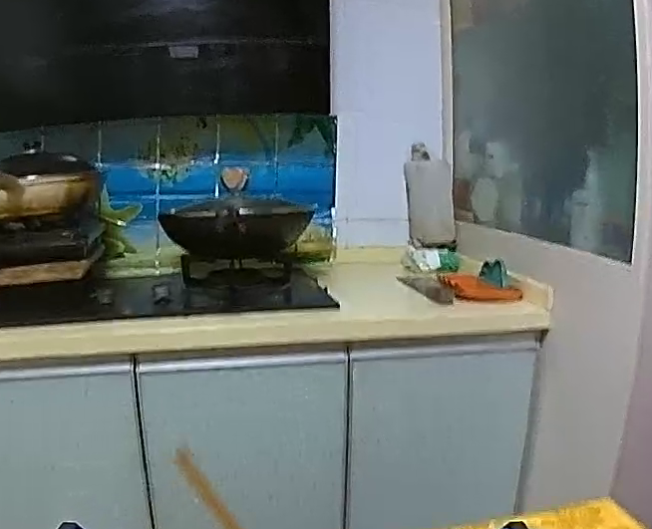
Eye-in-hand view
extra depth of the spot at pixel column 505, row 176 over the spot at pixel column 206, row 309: 22.1 cm
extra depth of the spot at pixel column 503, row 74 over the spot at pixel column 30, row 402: 34.0 cm
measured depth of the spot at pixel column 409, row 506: 112.5 cm
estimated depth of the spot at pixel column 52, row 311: 105.8 cm
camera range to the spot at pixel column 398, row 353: 106.4 cm
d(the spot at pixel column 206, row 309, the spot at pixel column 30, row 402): 35.7 cm
